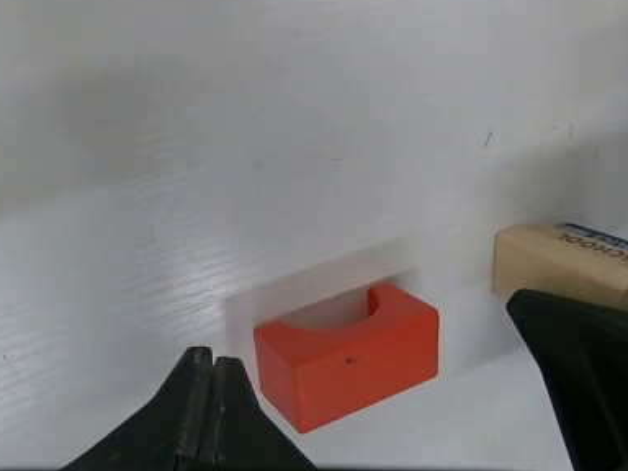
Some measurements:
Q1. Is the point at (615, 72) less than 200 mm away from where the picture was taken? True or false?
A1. false

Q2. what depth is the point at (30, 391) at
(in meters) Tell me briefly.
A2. The z-distance from the camera to the point at (30, 391) is 0.188 m.

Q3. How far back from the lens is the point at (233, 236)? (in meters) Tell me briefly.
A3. From the viewpoint of this photo, the point at (233, 236) is 0.212 m away.

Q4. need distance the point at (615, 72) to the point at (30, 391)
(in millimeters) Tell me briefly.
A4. The distance of the point at (615, 72) from the point at (30, 391) is about 262 mm.

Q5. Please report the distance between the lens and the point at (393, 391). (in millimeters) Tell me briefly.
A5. The distance between the lens and the point at (393, 391) is 231 mm.

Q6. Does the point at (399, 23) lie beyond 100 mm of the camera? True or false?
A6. true

